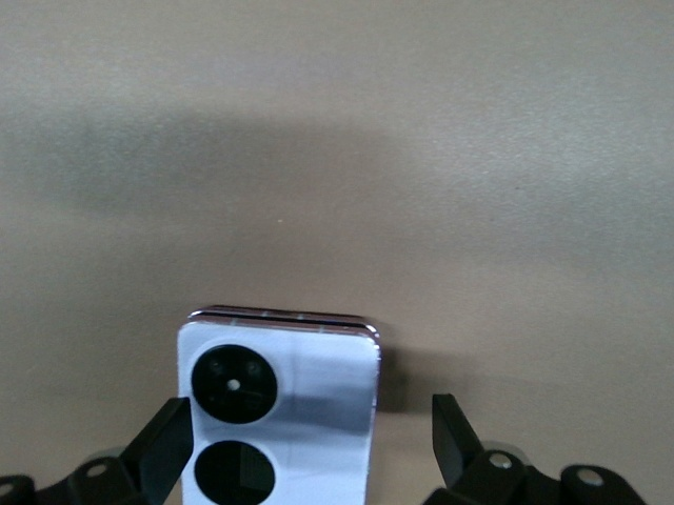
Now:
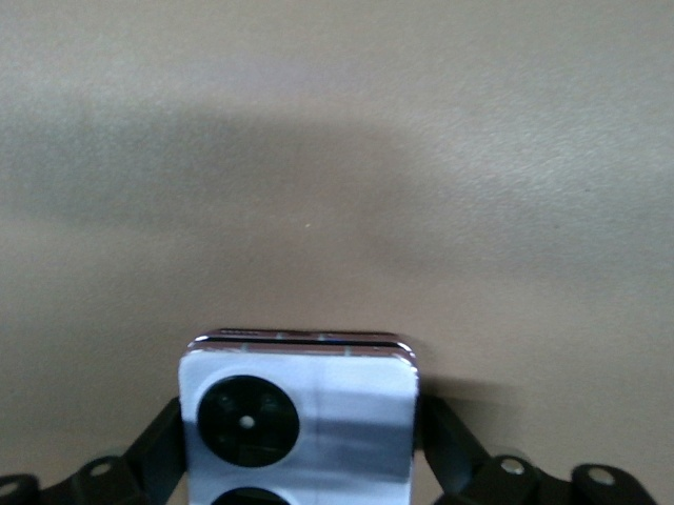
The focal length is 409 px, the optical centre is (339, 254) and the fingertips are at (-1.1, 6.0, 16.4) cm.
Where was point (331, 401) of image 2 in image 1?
[305, 369]
